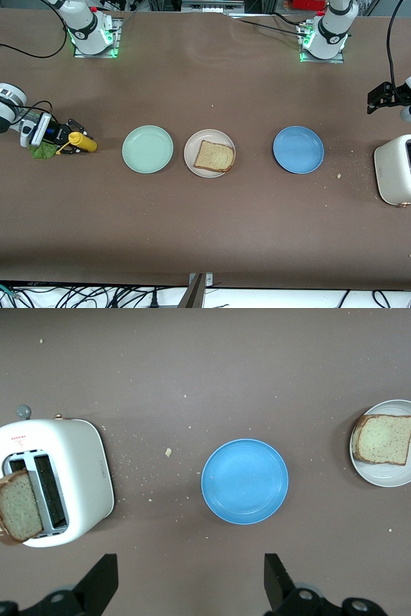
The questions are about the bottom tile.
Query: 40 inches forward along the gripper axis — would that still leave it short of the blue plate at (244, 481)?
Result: No
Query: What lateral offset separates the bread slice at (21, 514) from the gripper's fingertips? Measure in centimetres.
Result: That's 28.2 centimetres left.
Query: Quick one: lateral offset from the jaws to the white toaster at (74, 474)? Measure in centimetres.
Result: Should be 21.9 centimetres left.
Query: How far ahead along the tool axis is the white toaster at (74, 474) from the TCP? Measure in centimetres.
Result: Approximately 26.3 centimetres.
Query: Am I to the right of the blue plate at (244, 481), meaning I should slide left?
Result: No
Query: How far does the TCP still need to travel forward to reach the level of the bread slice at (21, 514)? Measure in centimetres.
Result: Around 21.8 centimetres to go.
